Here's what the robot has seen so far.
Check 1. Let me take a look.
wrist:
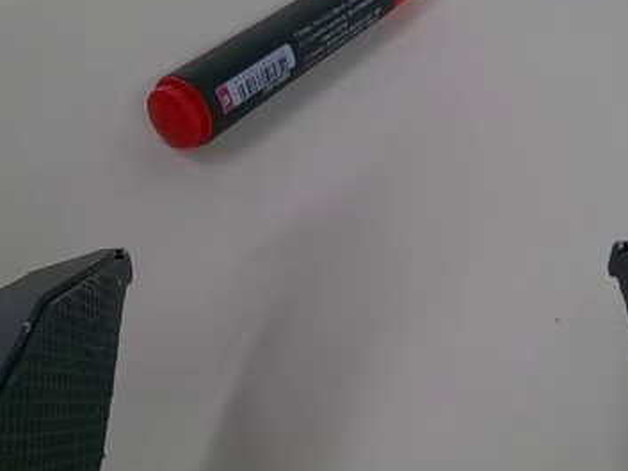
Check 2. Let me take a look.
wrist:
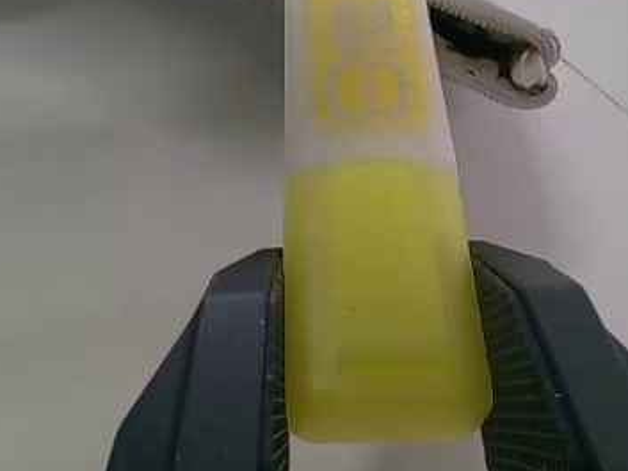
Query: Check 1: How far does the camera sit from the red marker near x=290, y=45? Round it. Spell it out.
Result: Nineteen centimetres.
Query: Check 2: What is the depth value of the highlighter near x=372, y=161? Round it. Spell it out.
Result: Ten centimetres.
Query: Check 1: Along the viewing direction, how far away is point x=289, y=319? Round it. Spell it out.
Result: Fifteen centimetres.
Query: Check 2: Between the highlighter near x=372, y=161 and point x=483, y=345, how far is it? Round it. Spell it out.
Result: Three centimetres.
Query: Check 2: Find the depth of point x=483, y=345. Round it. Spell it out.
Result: Eight centimetres.
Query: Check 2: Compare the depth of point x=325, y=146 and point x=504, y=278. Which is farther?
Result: Point x=325, y=146.
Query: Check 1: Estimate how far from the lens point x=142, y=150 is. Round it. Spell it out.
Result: Sixteen centimetres.
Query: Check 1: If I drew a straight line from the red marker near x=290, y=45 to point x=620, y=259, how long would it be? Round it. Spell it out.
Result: Eleven centimetres.
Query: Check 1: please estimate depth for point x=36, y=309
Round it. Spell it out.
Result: Seven centimetres.
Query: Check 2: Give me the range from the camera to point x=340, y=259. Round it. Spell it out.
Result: Nine centimetres.
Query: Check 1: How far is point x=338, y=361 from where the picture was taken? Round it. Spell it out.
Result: Fourteen centimetres.
